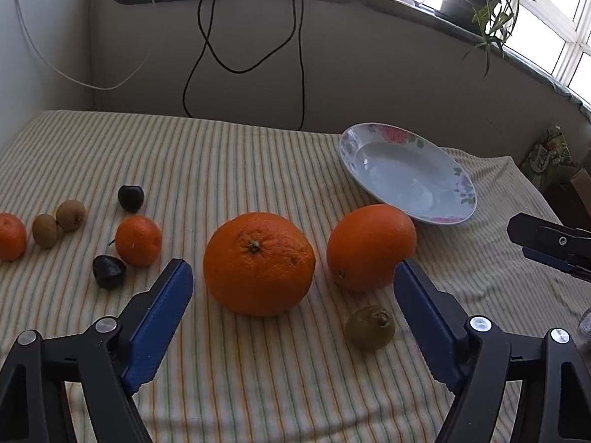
Which border of the frame, left or right, lies furthest from the dark fruit near (107, 268)?
right
From the camera's perspective, is 'to the left of the dark fruit near (107, 268)' a wrong description of where the big orange near (259, 261) is?
yes
Would placing the dark fruit near (107, 268) require less free space than placing the big orange near (259, 261)?
yes
